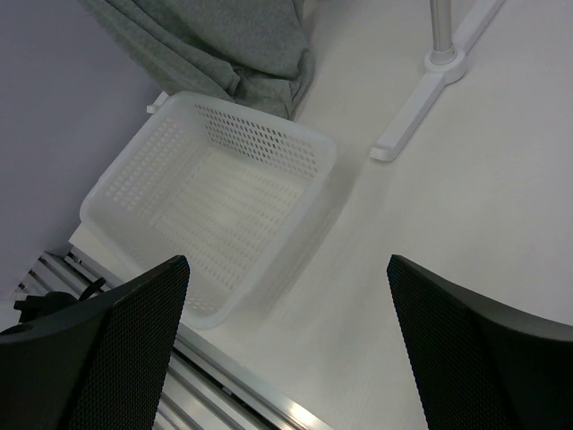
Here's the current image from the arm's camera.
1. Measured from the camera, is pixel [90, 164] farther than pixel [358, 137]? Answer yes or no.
Yes.
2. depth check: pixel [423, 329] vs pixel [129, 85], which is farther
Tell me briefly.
Pixel [129, 85] lies farther out.
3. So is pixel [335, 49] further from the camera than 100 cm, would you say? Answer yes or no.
No.
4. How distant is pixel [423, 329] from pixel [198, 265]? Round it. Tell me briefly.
It's about 46 cm.
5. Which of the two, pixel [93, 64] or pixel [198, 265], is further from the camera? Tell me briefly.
Pixel [93, 64] sits farther back.
